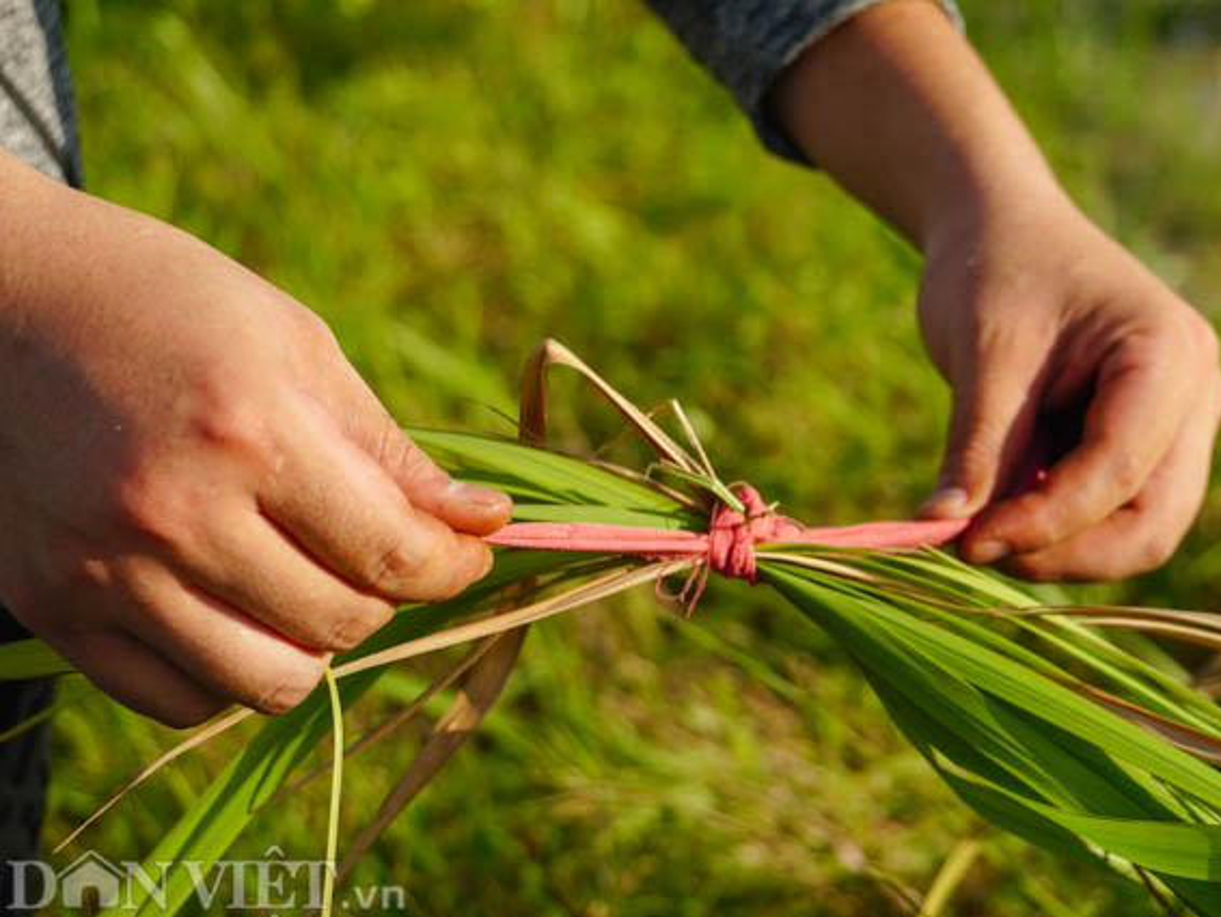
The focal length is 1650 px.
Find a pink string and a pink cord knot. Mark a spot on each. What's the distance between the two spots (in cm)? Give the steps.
Pink string: at (723, 536), depth ≈ 48.9 cm
Pink cord knot: at (745, 534), depth ≈ 49.0 cm
Offset in the image plane ≈ 0.6 cm
Depth offset = 49.0 - 48.9 = 0.1 cm
Straight-line distance = sqrt(offset in the image plane^2 + depth offset^2) = sqrt(0.6^2 + 0.1^2) = 0.6 cm
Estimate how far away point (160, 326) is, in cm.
38.2
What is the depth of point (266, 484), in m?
0.387
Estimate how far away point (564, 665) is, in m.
0.716
